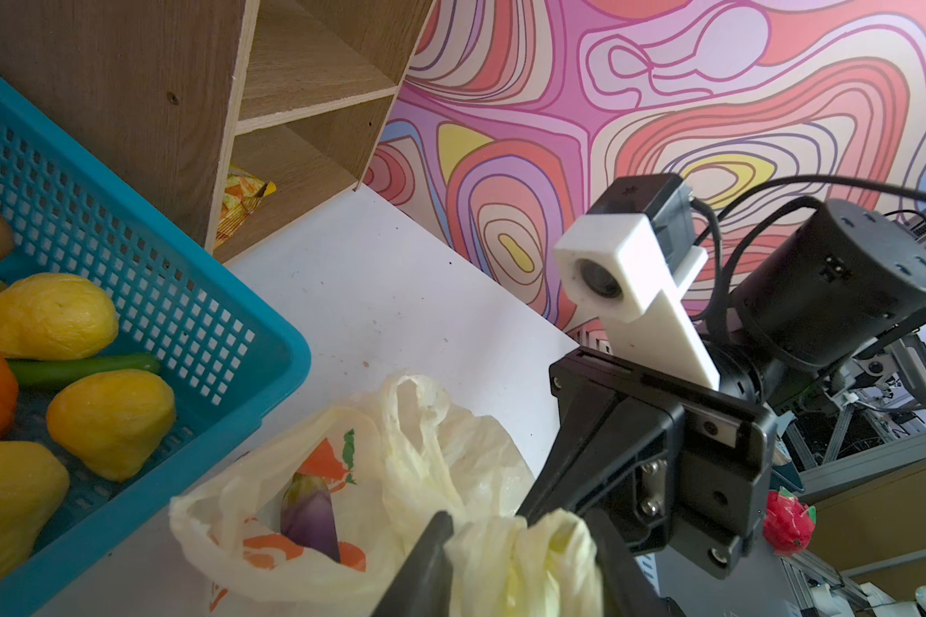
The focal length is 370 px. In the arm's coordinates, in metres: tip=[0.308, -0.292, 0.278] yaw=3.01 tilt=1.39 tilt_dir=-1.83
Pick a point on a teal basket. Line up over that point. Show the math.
Teal basket: at (89, 229)
Going straight down, the gripper lands at: (515, 536)
Gap right in the image ≈ -0.239 m
Gap up in the image ≈ 0.208 m
Image right, in the arm's axes = (cos(yaw), sin(yaw)) = (cos(3.01), sin(3.01)) = (-0.991, 0.131)
Image up, in the arm's axes = (-sin(yaw), cos(yaw)) = (-0.131, -0.991)
Move = gap right * image right + gap up * image up = -0.239 * (-0.991, 0.131) + 0.208 * (-0.131, -0.991) = (0.210, -0.237) m
Goal = tip + move = (0.308, -0.292) + (0.210, -0.237) = (0.518, -0.529) m
Length of the move = sqrt(0.210^2 + (-0.237)^2) = 0.317 m
Lined up to begin with (within 0.02 m)? 0.317 >= 0.02, so no
